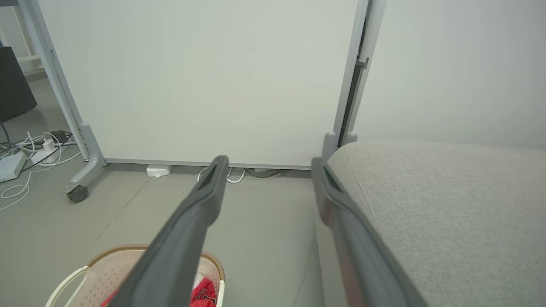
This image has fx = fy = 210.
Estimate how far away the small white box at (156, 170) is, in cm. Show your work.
Physical size ≈ 9.9 cm
Edges: (146, 170), (170, 171)
Apparent size = sqrt((170 - 146)^2 + (171 - 170)^2) = 24 px
Distance from the camera = focal length * physical size / apparent size = 210 * 9.9 / 24 = 86.6 cm
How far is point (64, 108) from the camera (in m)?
0.861
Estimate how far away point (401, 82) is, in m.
0.668
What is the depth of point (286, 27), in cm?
60.2
